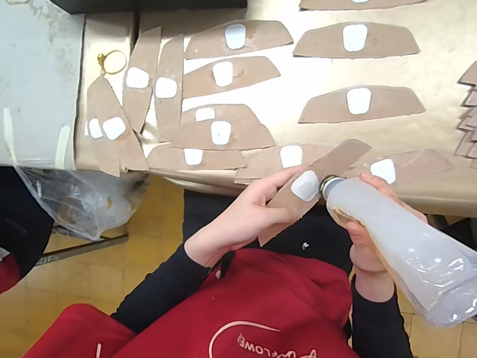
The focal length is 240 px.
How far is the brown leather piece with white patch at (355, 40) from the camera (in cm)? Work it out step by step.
Edge pixels: (294, 49), (419, 48)
Actual size ≈ 19.4 cm
Size in pixels = √((419 - 294)² + (49 - 48)²) = 125 px
Distance from the camera = focal length × actual size / size in pixels = 240 × 19.4 / 125 = 37.2 cm
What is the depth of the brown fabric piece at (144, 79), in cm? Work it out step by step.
Edge pixels: (156, 27), (137, 132)
Actual size ≈ 19.3 cm
Size in pixels = √((156 - 137)² + (132 - 27)²) = 107 px
Distance from the camera = focal length × actual size / size in pixels = 240 × 19.3 / 107 = 43.3 cm
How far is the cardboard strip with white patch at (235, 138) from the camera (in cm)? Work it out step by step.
Edge pixels: (172, 141), (275, 143)
Actual size ≈ 17.9 cm
Size in pixels = √((275 - 172)² + (143 - 141)²) = 103 px
Distance from the camera = focal length × actual size / size in pixels = 240 × 17.9 / 103 = 41.7 cm
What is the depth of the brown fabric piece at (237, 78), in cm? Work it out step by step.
Edge pixels: (182, 85), (273, 64)
Actual size ≈ 15.9 cm
Size in pixels = √((273 - 182)² + (85 - 64)²) = 93 px
Distance from the camera = focal length × actual size / size in pixels = 240 × 15.9 / 93 = 41.0 cm
